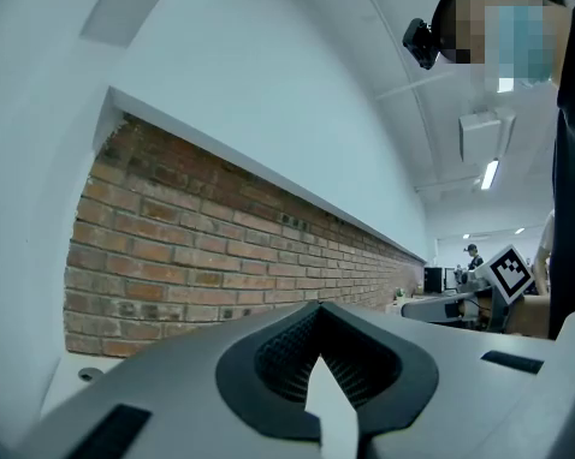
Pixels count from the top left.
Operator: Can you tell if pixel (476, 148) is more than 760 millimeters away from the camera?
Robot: Yes.
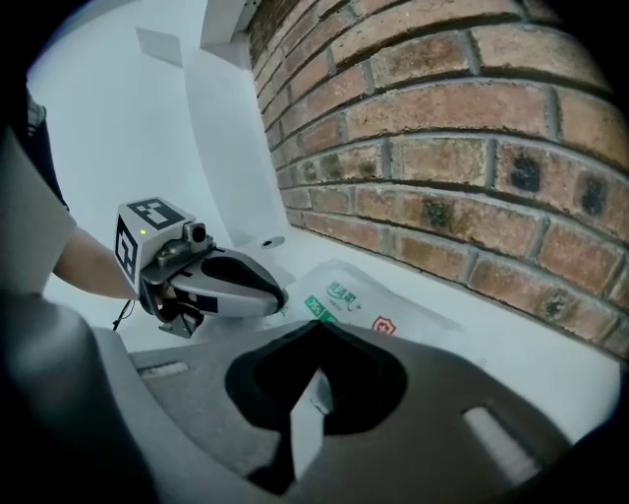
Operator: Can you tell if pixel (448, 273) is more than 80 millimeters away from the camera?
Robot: Yes.
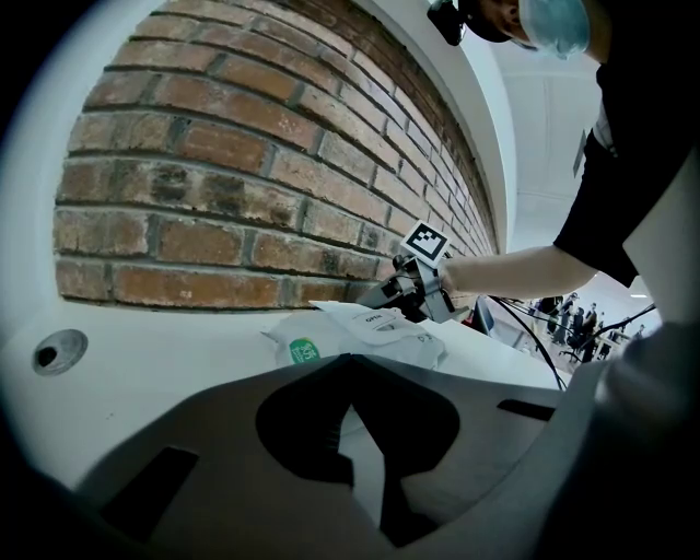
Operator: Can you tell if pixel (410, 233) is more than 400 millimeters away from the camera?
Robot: No.
